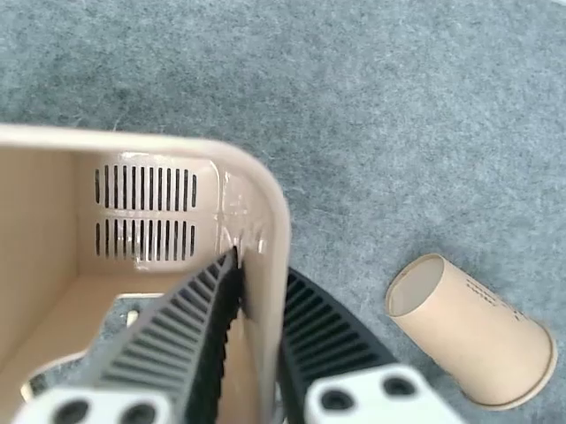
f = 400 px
Which of pixel (122, 123) or pixel (422, 181) is the shorter distance from the camera?
pixel (122, 123)
What's the depth of pixel (302, 265) in this frame, in cm?
25.0 cm
Depth to pixel (100, 92), please. I need it in cm.
21.7 cm
